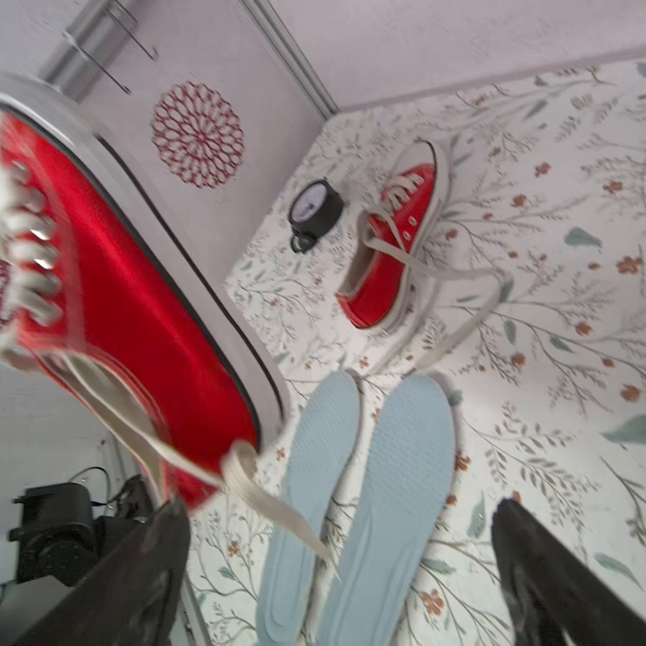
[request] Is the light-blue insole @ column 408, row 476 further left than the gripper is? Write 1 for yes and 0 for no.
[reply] 0
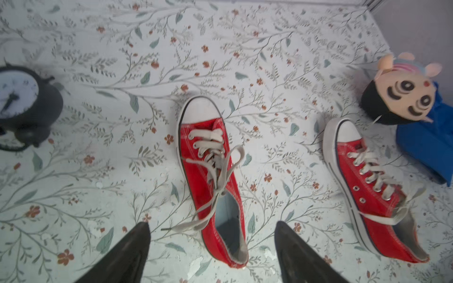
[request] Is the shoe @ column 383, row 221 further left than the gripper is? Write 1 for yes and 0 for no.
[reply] 0
